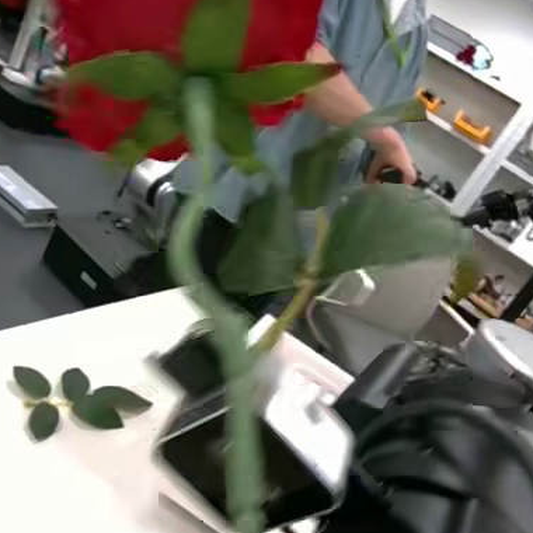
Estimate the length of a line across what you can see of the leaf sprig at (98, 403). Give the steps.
Physical span ≈ 14.3 cm
Endpoints: (25, 403), (150, 403)
Span in the image = 150 - 25 = 125 px
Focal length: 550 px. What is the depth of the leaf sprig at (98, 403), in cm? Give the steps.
Distance = focal length × physical span / span in the image = 550 × 14.3 / 125 = 62.9 cm
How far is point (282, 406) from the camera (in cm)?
15.0
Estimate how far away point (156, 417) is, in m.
0.637
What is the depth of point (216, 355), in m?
0.150
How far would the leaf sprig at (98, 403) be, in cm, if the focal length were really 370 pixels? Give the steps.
Distance = focal length × physical span / span in the image = 370 × 14.3 / 125 = 42.3 cm
